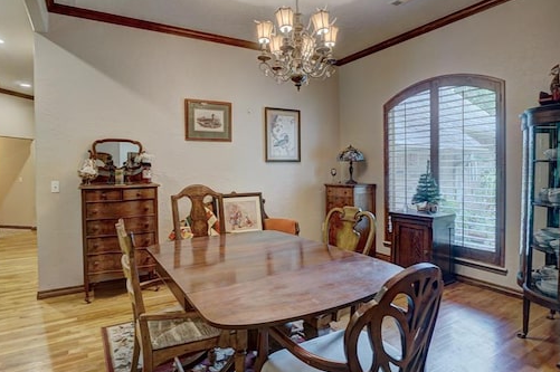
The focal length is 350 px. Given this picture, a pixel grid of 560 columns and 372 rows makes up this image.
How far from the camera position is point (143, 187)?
145 inches

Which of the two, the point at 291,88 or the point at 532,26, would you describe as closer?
the point at 532,26

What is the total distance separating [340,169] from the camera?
5531 millimetres

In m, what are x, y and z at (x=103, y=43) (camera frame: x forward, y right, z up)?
(3.80, -1.97, 1.60)

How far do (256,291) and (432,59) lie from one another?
382cm

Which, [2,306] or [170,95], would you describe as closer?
[2,306]

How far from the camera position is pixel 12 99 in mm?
7032

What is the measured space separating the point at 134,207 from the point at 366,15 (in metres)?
3.30

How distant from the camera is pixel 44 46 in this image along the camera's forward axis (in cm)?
352

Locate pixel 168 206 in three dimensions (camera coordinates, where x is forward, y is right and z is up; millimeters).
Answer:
(4198, -1365, -242)

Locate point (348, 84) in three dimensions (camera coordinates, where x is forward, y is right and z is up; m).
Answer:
(5.39, 1.06, 1.59)

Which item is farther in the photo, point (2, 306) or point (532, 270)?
point (2, 306)

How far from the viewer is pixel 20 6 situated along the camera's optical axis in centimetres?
356

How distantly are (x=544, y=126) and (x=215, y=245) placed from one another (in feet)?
8.69

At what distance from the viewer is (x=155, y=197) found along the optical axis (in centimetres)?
373

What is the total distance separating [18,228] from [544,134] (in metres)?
9.81

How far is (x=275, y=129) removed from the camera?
4960 mm

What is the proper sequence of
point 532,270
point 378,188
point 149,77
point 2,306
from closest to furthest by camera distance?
point 532,270, point 2,306, point 149,77, point 378,188

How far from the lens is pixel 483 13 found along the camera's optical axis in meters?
3.69

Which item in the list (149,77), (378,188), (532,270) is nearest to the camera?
(532,270)

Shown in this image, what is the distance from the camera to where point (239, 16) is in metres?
3.85

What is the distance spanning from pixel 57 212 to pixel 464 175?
4.49 m

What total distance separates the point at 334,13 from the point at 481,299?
3360 millimetres
